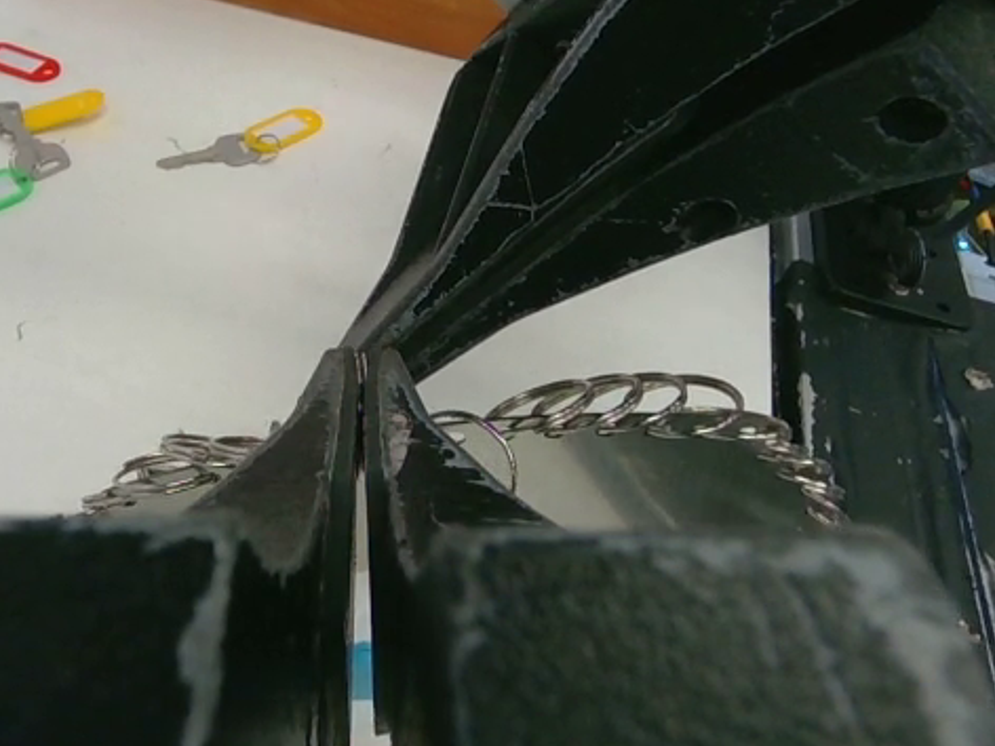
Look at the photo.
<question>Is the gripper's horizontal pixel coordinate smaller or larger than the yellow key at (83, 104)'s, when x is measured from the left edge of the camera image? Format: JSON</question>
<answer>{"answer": "larger"}</answer>
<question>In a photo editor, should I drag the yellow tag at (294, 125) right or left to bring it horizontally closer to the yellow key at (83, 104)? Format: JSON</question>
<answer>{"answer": "left"}</answer>
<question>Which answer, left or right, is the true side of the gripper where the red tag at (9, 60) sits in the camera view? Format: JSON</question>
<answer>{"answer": "left"}</answer>
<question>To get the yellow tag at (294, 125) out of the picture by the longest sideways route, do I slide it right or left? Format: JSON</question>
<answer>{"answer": "right"}</answer>
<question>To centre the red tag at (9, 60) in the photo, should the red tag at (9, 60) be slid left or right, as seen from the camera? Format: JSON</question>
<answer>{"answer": "right"}</answer>
